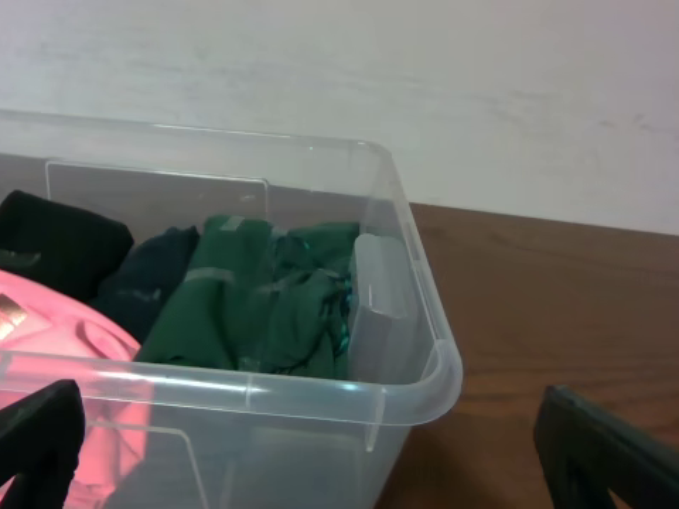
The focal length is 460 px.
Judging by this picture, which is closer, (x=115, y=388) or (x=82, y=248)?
(x=115, y=388)

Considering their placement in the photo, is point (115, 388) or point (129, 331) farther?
point (129, 331)

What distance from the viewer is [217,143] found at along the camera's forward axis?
362 millimetres

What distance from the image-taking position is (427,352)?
15.9 centimetres

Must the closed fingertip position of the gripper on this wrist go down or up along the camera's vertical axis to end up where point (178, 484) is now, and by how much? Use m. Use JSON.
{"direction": "down", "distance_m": 0.067}

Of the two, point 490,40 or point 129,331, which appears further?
point 490,40

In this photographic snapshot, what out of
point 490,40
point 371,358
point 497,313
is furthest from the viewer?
point 490,40

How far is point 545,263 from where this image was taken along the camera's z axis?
517 millimetres

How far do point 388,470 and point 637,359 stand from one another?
30.9cm

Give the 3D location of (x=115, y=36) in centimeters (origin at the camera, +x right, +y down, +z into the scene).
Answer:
(-26.2, -25.5, 51.4)

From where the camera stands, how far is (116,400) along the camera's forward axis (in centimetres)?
13.1

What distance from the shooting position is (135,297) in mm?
313

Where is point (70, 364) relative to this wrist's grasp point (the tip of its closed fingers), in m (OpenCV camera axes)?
(-0.073, -0.002, 0.036)

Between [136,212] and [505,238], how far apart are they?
41.0 cm

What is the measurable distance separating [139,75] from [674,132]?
0.635m

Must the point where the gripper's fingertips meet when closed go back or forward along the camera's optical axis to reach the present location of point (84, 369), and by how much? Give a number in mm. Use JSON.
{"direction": "forward", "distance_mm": 35}

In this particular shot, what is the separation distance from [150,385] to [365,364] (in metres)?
0.136

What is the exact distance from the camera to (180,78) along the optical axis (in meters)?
0.533

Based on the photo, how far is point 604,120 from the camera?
55.1 centimetres

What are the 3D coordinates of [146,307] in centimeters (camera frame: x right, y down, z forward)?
(-13.2, 3.6, 30.4)

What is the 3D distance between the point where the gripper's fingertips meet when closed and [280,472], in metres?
0.110

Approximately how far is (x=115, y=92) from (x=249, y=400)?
1.790 ft

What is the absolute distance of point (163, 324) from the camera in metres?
0.267

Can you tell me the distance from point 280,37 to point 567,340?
419 mm

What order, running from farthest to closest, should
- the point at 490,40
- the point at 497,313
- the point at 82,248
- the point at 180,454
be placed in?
the point at 490,40
the point at 497,313
the point at 82,248
the point at 180,454

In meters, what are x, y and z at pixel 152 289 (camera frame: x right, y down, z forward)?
(-0.134, 0.025, 0.320)

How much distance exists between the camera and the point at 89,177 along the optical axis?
1.206ft
